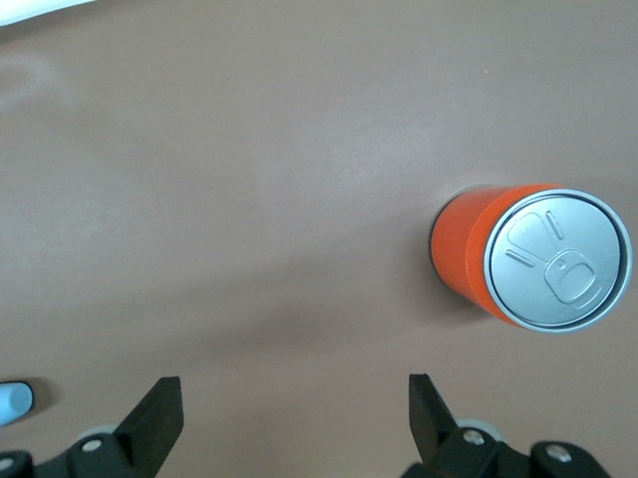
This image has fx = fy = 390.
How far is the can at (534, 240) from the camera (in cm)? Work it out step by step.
True size ≈ 16.4 cm
Endpoints: (511, 324), (551, 184)
Apparent size = √((551 − 511)² + (324 − 184)²) = 146 px
Distance = focal length × true size ÷ apparent size = 390 × 16.4 ÷ 146 = 43.8 cm
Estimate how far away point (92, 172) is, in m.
0.633
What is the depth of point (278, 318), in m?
0.653
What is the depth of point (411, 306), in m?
0.646
